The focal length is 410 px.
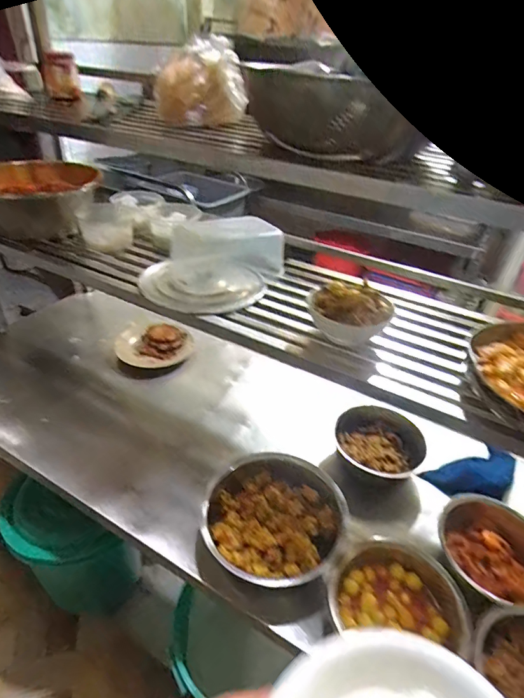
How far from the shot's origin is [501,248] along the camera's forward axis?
1920mm

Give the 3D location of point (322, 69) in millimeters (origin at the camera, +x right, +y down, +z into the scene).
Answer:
(89, -413, 613)

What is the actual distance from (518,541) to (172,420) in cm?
80.3

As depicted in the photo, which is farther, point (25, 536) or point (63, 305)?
point (63, 305)

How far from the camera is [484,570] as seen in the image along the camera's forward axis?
0.680 metres

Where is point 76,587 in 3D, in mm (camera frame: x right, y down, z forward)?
(-541, 697, 1210)

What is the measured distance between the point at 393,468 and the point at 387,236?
62.64 inches

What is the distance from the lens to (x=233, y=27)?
2.178 m

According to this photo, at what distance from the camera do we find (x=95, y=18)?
6.400 ft

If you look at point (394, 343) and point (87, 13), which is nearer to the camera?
point (394, 343)

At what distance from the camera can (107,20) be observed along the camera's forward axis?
204.4 cm

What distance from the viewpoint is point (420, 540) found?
767 mm

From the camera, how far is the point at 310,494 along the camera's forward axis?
0.759m

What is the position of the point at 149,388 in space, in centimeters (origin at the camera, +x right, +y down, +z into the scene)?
(-30.0, 10.4, 110.8)

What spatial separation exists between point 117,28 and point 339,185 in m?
1.413

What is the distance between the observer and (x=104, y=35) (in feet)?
6.601

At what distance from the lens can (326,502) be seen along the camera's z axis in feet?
2.474

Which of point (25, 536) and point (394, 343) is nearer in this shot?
point (394, 343)

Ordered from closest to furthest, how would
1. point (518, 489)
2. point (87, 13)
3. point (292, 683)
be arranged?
point (292, 683) → point (518, 489) → point (87, 13)

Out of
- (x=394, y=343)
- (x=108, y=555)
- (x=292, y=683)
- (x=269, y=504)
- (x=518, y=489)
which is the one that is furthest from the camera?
(x=108, y=555)

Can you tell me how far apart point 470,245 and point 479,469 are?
1.393 metres

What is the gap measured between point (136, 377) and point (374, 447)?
0.631m

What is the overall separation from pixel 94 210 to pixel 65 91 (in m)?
0.266
